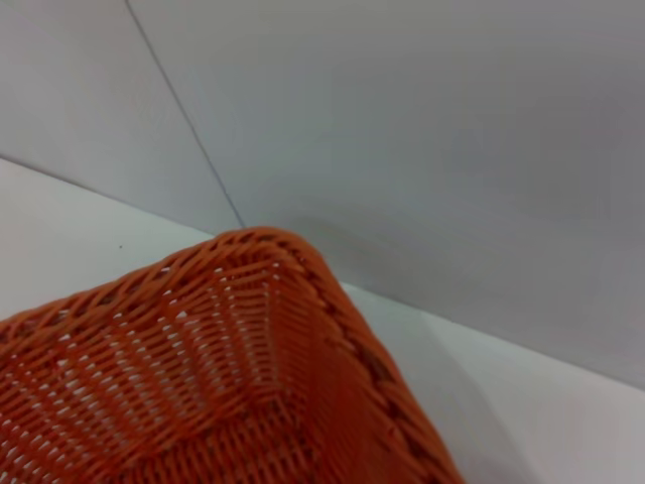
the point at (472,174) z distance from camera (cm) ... 23
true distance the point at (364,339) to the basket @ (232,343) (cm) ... 9
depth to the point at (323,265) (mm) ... 247
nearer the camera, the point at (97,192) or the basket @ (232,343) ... basket @ (232,343)
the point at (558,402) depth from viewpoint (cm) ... 28
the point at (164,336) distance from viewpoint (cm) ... 27
